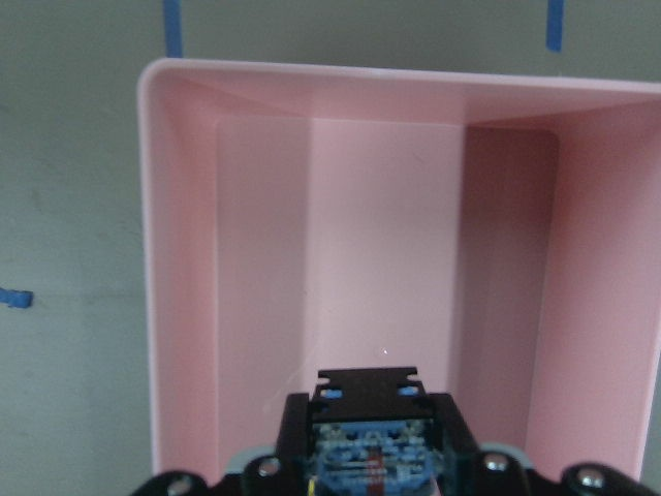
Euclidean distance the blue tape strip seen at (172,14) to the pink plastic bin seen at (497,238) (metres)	0.245
